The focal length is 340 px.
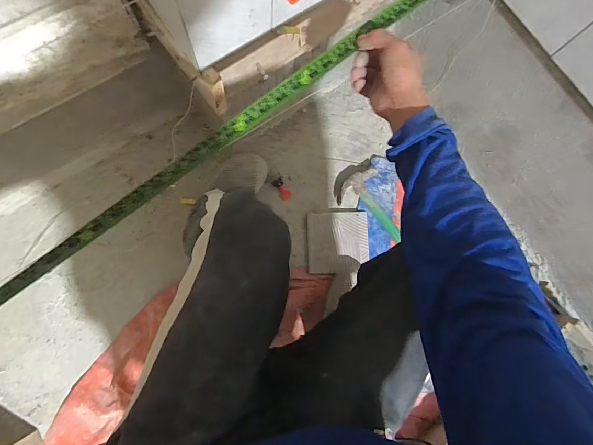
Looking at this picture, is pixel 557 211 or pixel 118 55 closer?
pixel 118 55

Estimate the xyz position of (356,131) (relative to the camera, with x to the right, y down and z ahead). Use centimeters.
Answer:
(16.1, -24.3, 91.1)

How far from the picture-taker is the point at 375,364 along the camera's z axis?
42.9cm

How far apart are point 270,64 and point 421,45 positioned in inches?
15.78

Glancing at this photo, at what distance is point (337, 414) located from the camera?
1.413 feet

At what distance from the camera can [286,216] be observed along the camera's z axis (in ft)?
2.83

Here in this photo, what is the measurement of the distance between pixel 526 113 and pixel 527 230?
317 millimetres

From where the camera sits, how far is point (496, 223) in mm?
351

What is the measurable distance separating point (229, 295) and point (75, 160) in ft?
2.28

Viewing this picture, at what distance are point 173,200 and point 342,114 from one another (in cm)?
49.3

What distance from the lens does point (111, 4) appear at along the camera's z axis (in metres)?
0.53

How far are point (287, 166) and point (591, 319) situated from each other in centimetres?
81.9

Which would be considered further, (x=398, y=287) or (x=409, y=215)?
(x=398, y=287)

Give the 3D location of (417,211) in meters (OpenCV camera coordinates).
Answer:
(0.136, -0.012, 0.385)

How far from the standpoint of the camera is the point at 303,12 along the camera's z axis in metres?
0.52

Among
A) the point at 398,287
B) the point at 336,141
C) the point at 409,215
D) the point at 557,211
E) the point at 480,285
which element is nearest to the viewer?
the point at 480,285

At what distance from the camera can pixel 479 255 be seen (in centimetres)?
33.4

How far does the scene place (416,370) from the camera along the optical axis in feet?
1.36

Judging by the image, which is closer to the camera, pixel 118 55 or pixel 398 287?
pixel 398 287

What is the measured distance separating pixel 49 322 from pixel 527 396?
926mm

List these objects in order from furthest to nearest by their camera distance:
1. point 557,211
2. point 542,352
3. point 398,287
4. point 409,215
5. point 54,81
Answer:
point 557,211, point 54,81, point 398,287, point 409,215, point 542,352

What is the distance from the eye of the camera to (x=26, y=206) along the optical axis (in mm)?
840

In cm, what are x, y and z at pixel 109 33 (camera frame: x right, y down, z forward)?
(-31.0, -31.3, 56.7)
